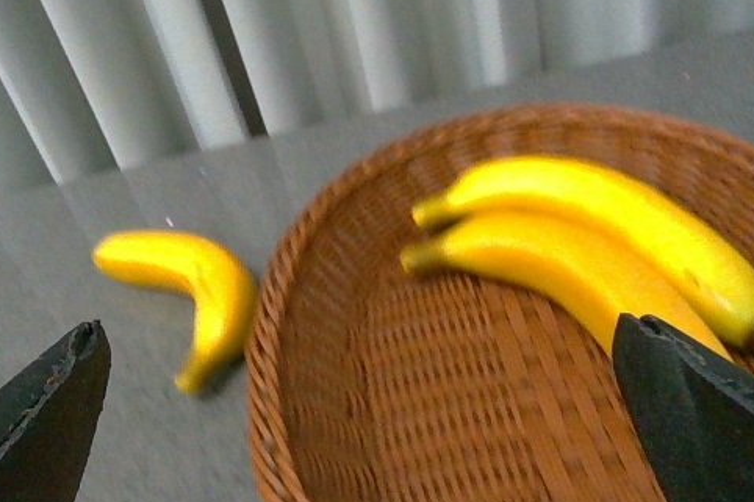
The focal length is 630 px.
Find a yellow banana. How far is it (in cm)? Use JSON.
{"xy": [548, 255], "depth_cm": 30.4}
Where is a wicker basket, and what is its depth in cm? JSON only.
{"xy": [440, 416], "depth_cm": 28.3}
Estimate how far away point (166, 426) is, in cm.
34.3
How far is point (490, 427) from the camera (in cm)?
27.2
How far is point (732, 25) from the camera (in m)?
0.583
